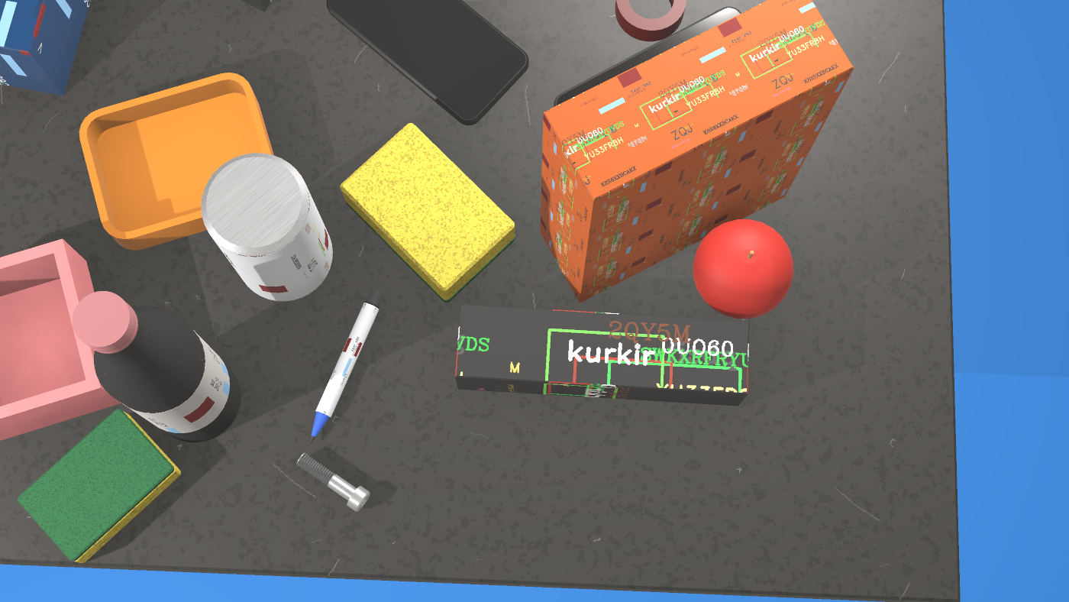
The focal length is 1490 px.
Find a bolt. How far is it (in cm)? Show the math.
Pixel: (335, 482)
Edges: (298, 459), (364, 503)
Apparent size = sqrt((364 - 298)^2 + (503 - 459)^2) = 79 px
Real size ≈ 5.3 cm
Distance from the camera = focal length * real size / apparent size = 1490 * 5.3 / 79 = 100.0 cm
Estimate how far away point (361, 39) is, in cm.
106.2
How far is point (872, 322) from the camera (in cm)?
101.7
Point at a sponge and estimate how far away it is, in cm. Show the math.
Pixel: (428, 211)
Edges: (372, 155), (485, 268)
Apparent size = sqrt((485 - 372)^2 + (268 - 155)^2) = 160 px
Real size ≈ 10.7 cm
Distance from the camera = focal length * real size / apparent size = 1490 * 10.7 / 160 = 99.6 cm
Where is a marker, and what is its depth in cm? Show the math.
Pixel: (347, 360)
Edges: (310, 443), (378, 290)
Apparent size = sqrt((378 - 310)^2 + (443 - 290)^2) = 167 px
Real size ≈ 11.2 cm
Distance from the camera = focal length * real size / apparent size = 1490 * 11.2 / 167 = 99.9 cm
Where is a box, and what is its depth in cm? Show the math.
Pixel: (602, 354)
Edges: (457, 346), (748, 363)
Apparent size = sqrt((748 - 457)^2 + (363 - 346)^2) = 291 px
Real size ≈ 18.8 cm
Distance from the camera = focal length * real size / apparent size = 1490 * 18.8 / 291 = 96.3 cm
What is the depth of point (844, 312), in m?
1.019
